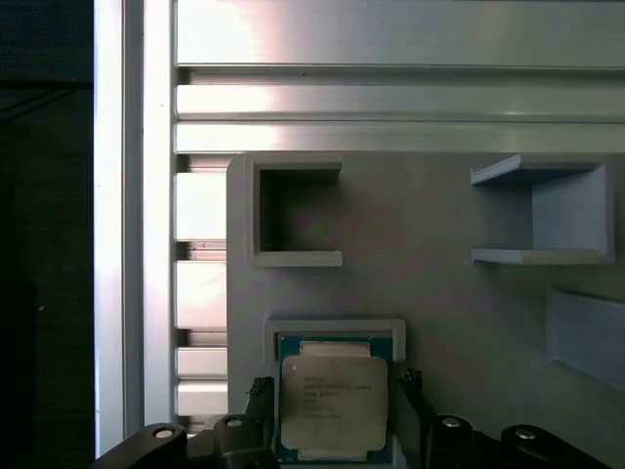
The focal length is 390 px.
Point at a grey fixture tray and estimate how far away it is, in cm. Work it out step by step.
Pixel: (571, 194)
Endpoints: (542, 155), (542, 264)
Apparent span = 264 − 155 = 109 px
Real span ≈ 3.8 cm
Depth = focal length × real span ÷ apparent span = 390 × 3.8 ÷ 109 = 13.6 cm
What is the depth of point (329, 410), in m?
0.152
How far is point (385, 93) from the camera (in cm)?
17.7
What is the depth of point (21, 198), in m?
1.012
